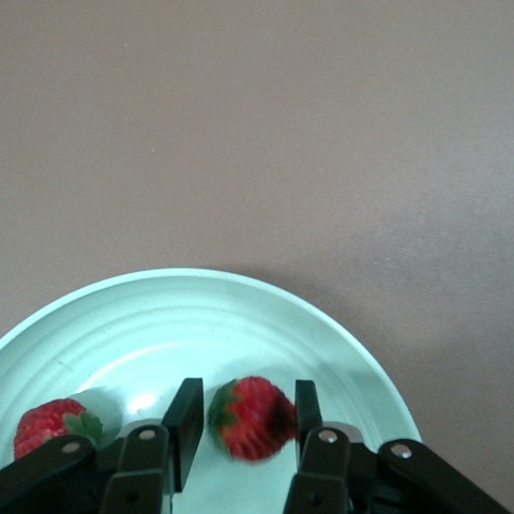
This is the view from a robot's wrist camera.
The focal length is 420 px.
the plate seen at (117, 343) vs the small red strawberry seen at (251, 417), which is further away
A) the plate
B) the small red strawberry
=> A) the plate
